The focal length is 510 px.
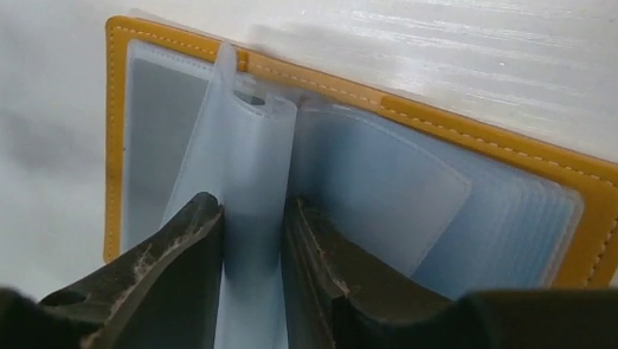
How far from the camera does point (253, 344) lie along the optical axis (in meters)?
0.155

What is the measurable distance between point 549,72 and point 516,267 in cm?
4.5

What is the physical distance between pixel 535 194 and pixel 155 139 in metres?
0.119

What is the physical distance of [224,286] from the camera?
0.149 m

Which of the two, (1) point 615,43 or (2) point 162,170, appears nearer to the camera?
(1) point 615,43

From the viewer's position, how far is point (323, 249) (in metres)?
0.102

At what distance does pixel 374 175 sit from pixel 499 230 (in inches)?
1.24

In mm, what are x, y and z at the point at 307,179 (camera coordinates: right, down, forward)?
(-1, 1, 141)

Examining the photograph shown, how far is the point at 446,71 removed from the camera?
0.122 meters

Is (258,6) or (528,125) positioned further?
(258,6)

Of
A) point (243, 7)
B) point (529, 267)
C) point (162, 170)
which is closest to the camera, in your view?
point (529, 267)

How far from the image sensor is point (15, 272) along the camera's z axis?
281 millimetres

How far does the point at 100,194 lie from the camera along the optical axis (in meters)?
0.213

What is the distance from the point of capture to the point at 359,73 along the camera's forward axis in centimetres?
13.4

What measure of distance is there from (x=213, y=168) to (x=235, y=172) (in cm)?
2.7

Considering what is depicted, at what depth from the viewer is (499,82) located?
11.6 cm

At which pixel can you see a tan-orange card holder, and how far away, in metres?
[500,147], 0.120 metres

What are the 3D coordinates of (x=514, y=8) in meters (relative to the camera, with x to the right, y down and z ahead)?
(0.043, -0.035, 0.111)
